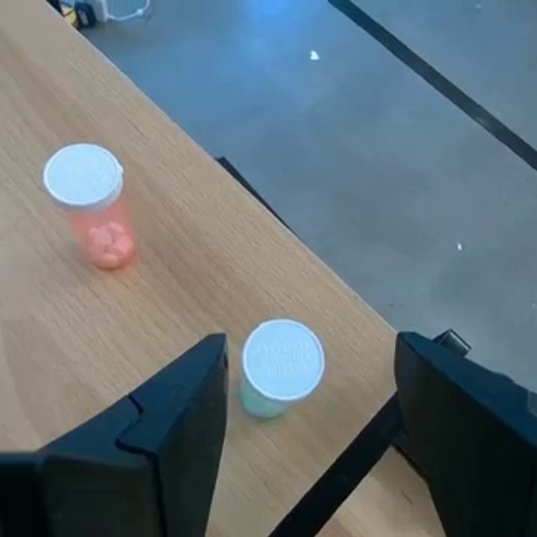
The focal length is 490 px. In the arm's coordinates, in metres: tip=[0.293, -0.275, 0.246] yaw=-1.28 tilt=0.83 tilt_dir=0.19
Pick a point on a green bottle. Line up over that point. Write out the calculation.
Green bottle: pixel (279, 367)
Spot straight below the gripper: (292, 395)
Gap right in the picture ≈ -0.004 m
Gap up in the picture ≈ 0.008 m
Picture right, in the arm's axes = (cos(yaw), sin(yaw)) = (cos(-1.28), sin(-1.28)) = (0.287, -0.958)
Picture up, in the arm's axes = (-sin(yaw), cos(yaw)) = (0.958, 0.287)
Move = gap right × picture right + gap up × picture up = -0.004 × (0.287, -0.958) + 0.008 × (0.958, 0.287) = (0.007, 0.006) m
Target = tip + move = (0.293, -0.275) + (0.007, 0.006) = (0.300, -0.269) m
Distance to move = √(0.007² + 0.006²) = 0.009 m
Lined up before the move (within 0.02 m)? 0.009 < 0.02, so yes
